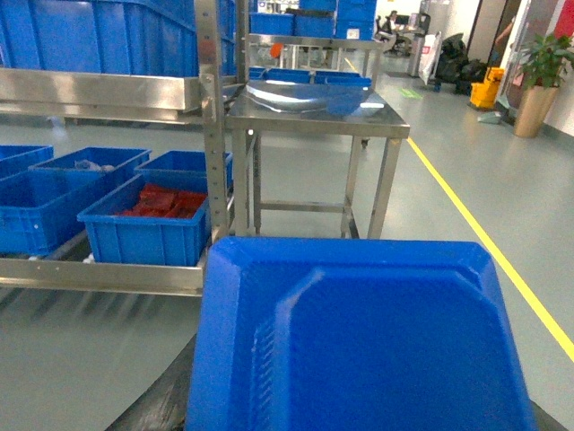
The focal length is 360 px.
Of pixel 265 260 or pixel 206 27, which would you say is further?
pixel 206 27

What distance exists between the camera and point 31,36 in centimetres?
78.4

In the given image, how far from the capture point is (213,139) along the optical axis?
1.023 m

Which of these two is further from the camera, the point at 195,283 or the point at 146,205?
the point at 146,205

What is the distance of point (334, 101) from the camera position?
132.5 centimetres

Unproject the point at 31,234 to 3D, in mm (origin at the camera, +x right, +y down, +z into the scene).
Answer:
(-813, 31, 1119)

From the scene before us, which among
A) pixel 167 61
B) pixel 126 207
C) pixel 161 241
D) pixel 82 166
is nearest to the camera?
pixel 167 61

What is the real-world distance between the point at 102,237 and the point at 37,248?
0.237 meters

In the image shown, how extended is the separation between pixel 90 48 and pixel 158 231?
503 millimetres

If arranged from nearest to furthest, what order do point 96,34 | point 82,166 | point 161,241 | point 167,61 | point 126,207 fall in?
point 96,34 < point 167,61 < point 161,241 < point 126,207 < point 82,166

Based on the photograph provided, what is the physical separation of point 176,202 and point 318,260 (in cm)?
141.4

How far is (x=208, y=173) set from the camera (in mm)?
1075

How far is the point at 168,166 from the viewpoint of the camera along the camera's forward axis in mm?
1838

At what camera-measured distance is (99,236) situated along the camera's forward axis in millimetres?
1094

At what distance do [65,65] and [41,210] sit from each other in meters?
0.493

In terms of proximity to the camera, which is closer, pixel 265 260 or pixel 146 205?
pixel 265 260

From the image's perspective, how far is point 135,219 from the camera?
3.484ft

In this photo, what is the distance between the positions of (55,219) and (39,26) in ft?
1.994

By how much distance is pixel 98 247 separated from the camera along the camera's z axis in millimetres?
1110

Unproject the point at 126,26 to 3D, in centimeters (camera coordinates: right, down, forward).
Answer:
(-36.0, -42.6, 77.4)

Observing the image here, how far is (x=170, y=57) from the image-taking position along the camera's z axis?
0.972 meters

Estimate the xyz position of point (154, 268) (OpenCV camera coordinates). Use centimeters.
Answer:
(-42.8, 13.3, 111.0)

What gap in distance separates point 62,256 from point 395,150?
3.570 ft
